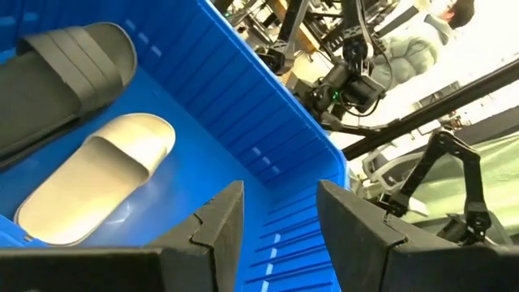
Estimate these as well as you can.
Left or right: which lateral move takes the gripper away from the light grey slide at [112, 165]?
=> right
Name the horizontal side of the gripper, as seen in the picture, where the dark slide at [69, 72] is.
=> left
Does 9.1 cm of forward motion undershoot the dark slide at [69, 72], in terms of where the gripper's fingertips end up? Yes or no?
=> yes
